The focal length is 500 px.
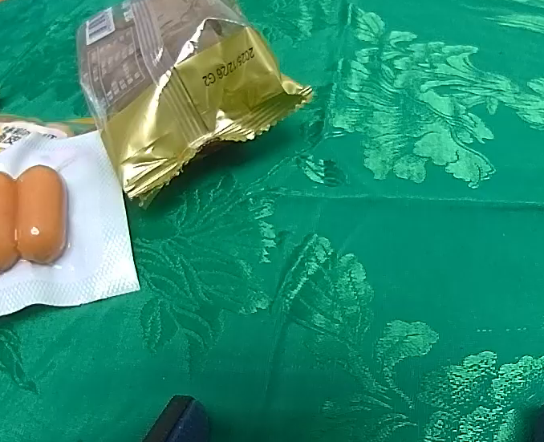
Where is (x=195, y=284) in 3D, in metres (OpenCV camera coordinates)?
(-0.024, 0.019, 0.150)

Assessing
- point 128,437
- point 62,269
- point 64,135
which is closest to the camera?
point 128,437

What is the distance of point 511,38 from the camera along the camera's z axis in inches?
9.43

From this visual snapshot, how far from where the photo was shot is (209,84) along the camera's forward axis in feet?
0.54

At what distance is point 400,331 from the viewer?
0.417ft

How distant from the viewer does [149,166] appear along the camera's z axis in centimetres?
16.4

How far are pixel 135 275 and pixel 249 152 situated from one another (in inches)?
2.59

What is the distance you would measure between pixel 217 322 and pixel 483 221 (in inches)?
3.51

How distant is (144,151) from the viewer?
6.50 inches

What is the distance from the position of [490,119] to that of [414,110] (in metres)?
0.03

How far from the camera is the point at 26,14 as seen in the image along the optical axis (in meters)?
0.41

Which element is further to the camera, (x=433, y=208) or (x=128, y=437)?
(x=433, y=208)

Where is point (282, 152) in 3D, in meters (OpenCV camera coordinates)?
(0.003, -0.026, 0.188)

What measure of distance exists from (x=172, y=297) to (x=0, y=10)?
492 mm

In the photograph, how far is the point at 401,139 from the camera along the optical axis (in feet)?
0.60

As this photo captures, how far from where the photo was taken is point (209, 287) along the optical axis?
0.15 meters

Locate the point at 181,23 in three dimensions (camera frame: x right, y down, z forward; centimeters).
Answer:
(-3.5, -7.2, 17.0)

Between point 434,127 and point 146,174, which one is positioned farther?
point 434,127

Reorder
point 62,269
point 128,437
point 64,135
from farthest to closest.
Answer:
1. point 64,135
2. point 62,269
3. point 128,437

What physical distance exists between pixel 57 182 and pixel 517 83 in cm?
19.8

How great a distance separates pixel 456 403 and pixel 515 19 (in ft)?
0.81

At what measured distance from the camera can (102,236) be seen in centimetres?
15.8

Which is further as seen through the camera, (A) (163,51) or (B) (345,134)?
(B) (345,134)
